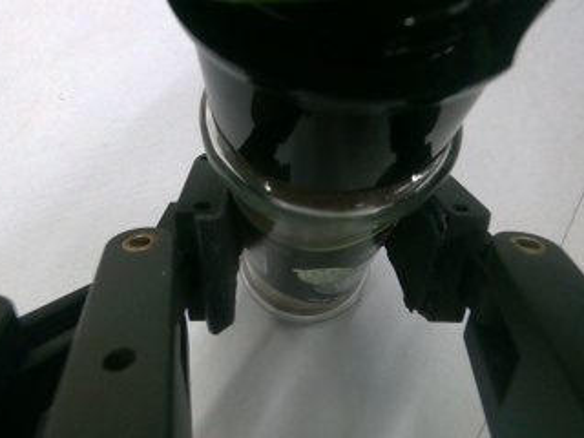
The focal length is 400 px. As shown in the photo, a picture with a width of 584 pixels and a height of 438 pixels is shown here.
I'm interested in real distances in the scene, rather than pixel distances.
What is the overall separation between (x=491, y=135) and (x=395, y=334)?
0.091 m

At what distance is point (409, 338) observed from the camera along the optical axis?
124mm

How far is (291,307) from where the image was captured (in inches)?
4.15

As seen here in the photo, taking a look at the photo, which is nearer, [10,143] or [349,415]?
[349,415]

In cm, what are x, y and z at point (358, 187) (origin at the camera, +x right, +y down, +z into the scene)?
(0.9, -0.4, 5.2)

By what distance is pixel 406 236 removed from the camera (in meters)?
0.086

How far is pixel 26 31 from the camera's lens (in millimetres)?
181

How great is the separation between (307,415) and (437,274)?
0.217 feet

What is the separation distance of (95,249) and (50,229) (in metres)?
0.019

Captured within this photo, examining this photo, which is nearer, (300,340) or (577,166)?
(300,340)

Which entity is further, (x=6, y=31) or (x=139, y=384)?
(x=6, y=31)

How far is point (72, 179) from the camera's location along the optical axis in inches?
5.80

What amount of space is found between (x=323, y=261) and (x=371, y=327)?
6.1 cm

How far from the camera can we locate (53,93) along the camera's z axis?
0.543 ft

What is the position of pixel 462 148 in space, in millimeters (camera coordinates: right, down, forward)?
(67, -28, 156)

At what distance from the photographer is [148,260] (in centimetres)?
6.2

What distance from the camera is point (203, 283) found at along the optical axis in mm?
73
